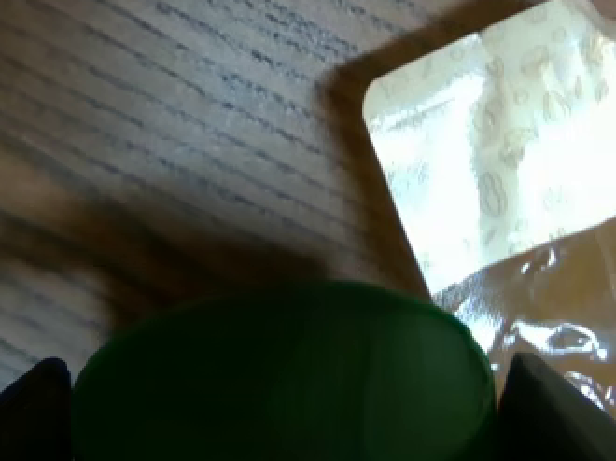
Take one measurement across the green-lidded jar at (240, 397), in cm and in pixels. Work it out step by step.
Physical size ≈ 5.7 cm
Edge pixels: (73, 397), (493, 397)
Apparent size = 493 − 73 = 420 px
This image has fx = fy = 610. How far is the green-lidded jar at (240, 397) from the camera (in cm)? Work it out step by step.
Depth = focal length × physical size / apparent size = 610 × 5.7 / 420 = 8.3 cm
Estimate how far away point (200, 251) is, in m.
0.124
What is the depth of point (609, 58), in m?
0.114
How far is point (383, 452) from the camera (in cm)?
7.3
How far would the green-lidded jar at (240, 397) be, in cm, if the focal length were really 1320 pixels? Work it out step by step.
Depth = focal length × physical size / apparent size = 1320 × 5.7 / 420 = 17.9 cm
